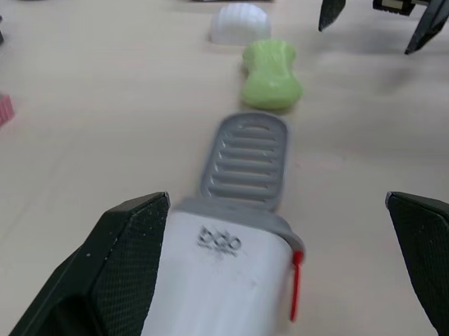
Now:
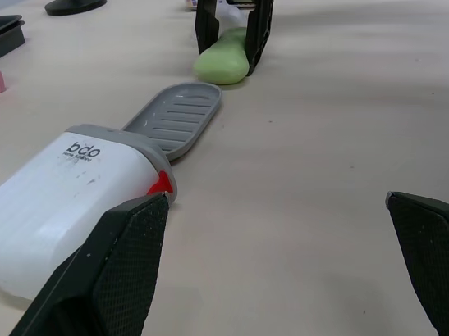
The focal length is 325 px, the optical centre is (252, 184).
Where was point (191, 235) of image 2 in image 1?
[336, 313]
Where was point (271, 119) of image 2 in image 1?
[347, 158]
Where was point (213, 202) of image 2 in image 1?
[338, 270]
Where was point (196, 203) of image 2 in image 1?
[321, 272]
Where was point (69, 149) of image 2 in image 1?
[201, 239]
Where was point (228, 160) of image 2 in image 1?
[328, 214]
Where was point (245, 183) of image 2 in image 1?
[359, 243]
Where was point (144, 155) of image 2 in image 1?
[284, 239]
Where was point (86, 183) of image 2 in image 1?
[247, 286]
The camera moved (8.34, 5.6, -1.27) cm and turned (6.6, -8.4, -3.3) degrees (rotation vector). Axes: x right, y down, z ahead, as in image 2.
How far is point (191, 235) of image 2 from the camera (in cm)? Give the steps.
In image 1: (336, 313)
Lens distortion: small
Without the rotation = (336, 313) rotated by (-6.6, 8.4, 3.3) degrees = (386, 373)
Parallax in x = 386 - 191 = 195 px
Pixels from centre = 386 - 252 = 134 px
Depth = (focal length · move right - pixels from centre · move ahead) / parallax = (325 · 8.34 - 134 · (-1.27)) / 195 = (2710.5 - (-170.18)) / 195 = 2880.68 / 195 = 14.8 cm
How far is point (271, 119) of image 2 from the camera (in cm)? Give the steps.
In image 1: (347, 158)
Lens distortion: small
Without the rotation = (347, 158) rotated by (-6.6, 8.4, 3.3) degrees = (402, 202)
Parallax in x = 402 - 271 = 131 px
Pixels from centre = 402 - 252 = 150 px
Depth = (focal length · move right - pixels from centre · move ahead) / parallax = (325 · 8.34 - 150 · (-1.27)) / 131 = (2710.5 - (-190.5)) / 131 = 2901 / 131 = 22.1 cm
